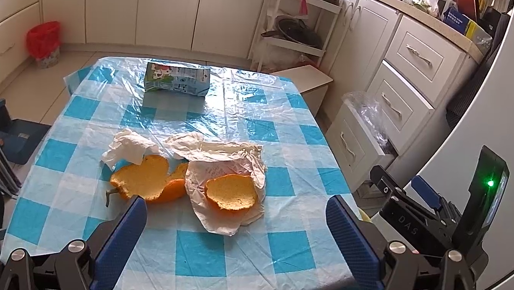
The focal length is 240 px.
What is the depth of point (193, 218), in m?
0.269
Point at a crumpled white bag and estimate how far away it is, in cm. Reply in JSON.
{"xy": [225, 159], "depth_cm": 31.5}
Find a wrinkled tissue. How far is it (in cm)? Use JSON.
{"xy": [128, 148], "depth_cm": 27.1}
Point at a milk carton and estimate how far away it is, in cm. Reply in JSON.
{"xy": [177, 78], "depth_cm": 41.5}
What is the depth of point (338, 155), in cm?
93.4
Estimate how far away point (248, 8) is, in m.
1.250
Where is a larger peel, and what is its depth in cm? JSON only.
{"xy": [149, 177], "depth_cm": 28.0}
